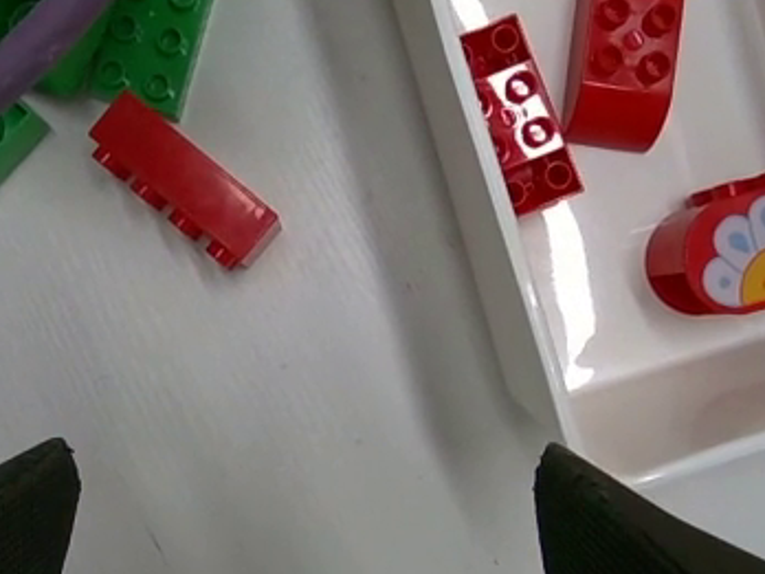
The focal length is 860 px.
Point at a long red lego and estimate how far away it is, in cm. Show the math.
Location: (522, 117)
Edges: (490, 25), (549, 202)
Size in the image = √((549 − 490)² + (202 − 25)²) = 187 px
True size ≈ 6.1 cm
Distance from the camera = focal length × true size / size in the image = 860 × 6.1 / 187 = 28.1 cm
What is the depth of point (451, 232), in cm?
30.6
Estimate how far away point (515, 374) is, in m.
0.278
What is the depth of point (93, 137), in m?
0.272
